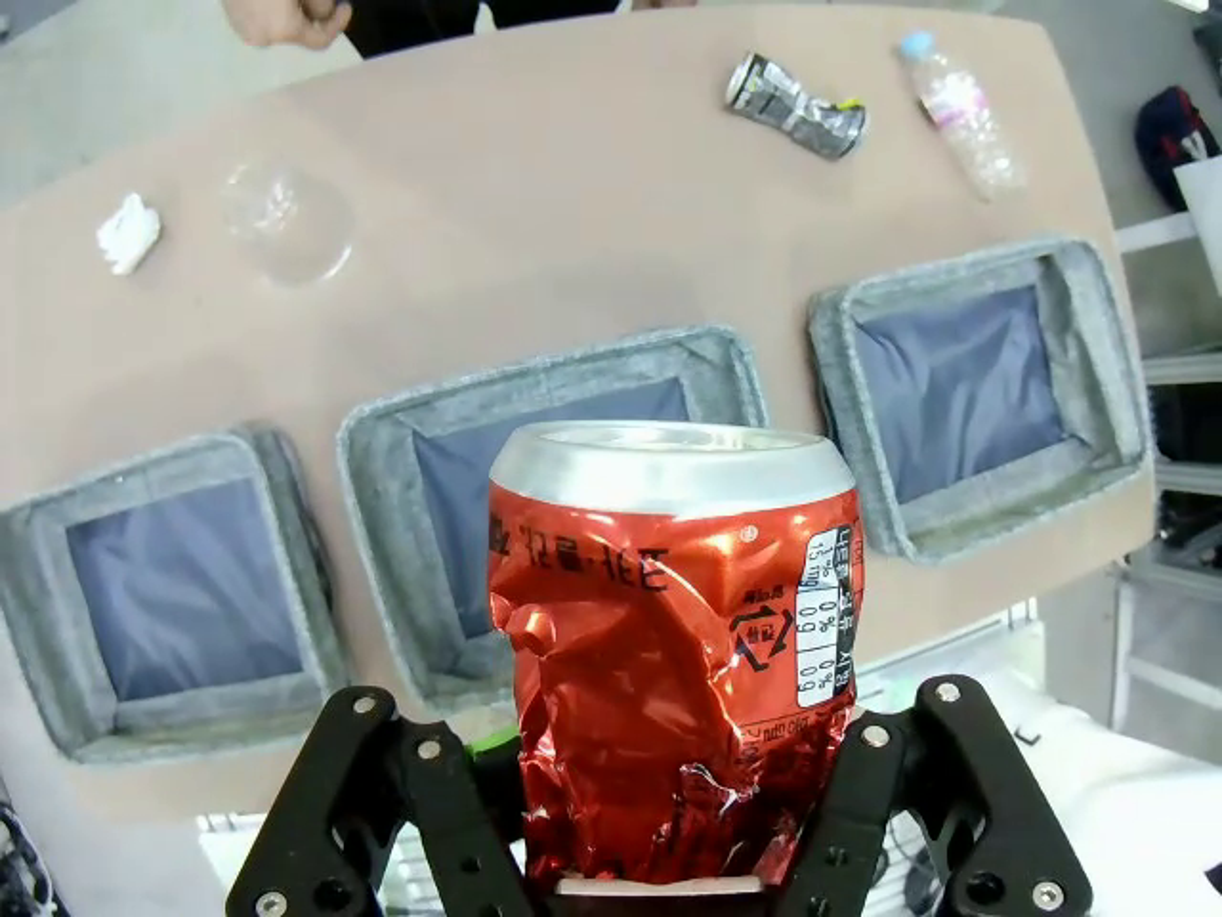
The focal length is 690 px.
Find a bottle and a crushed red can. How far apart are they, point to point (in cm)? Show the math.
Bottle: pixel (951, 96), depth ≈ 49.8 cm
Crushed red can: pixel (676, 577), depth ≈ 9.1 cm
Difference across the image ≈ 44.7 cm
Depth difference = 49.8 − 9.1 = 40.7 cm
Total distance = √(difference across the image² + depth difference²) = √(44.7² + 40.7²) = 60.5 cm
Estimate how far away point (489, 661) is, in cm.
51.6
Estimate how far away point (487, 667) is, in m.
0.515
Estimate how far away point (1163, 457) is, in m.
1.390
